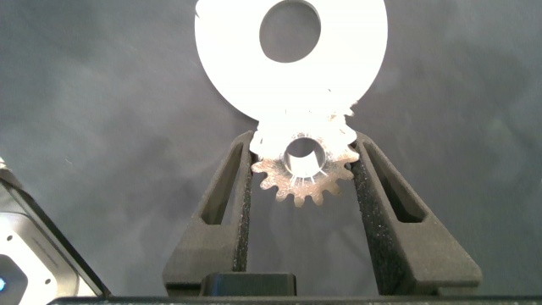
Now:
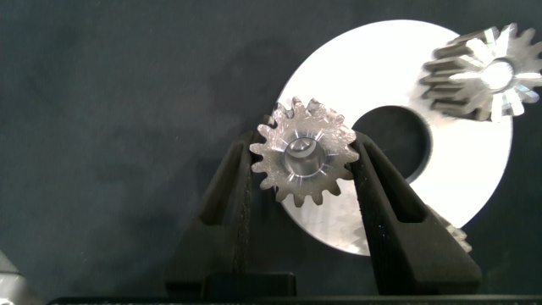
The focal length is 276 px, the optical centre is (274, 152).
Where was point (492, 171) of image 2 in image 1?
[372, 40]
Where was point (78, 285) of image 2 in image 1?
[65, 188]
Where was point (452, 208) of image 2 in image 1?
[348, 76]
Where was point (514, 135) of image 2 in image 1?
[387, 14]
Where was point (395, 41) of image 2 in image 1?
out of view
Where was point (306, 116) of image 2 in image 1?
moved
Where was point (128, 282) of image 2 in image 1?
[104, 180]
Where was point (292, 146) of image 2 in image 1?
moved
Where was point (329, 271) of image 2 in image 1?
hidden
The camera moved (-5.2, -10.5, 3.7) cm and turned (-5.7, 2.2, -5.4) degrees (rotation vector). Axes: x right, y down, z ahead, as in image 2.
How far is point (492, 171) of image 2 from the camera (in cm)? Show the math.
Same point in image 1: (372, 40)
Lens distortion: small
Corrected for the turn = (372, 40) rotated by (5.7, -2.2, 5.4) degrees = (376, 18)
Parallax in y = 18 - 171 = -153 px
Pixels from centre = 18 - 152 = -134 px
Depth = (focal length * move down - pixels from centre * move ahead) / parallax = (276 * (-10.5) - (-134) * 3.7) / (-153) = (-2898 - (-495.8)) / (-153) = -2402.2 / (-153) = 15.7 cm
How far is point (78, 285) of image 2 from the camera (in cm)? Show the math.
Same point in image 1: (65, 188)
Lens distortion: small
Corrected for the turn = (65, 188) rotated by (5.7, -2.2, 5.4) degrees = (48, 140)
Parallax in y = 140 - 285 = -145 px
Pixels from centre = 140 - 152 = -12 px
Depth = (focal length * move down - pixels from centre * move ahead) / parallax = (276 * (-10.5) - (-12) * 3.7) / (-145) = (-2898 - (-44.4)) / (-145) = -2853.6 / (-145) = 19.7 cm
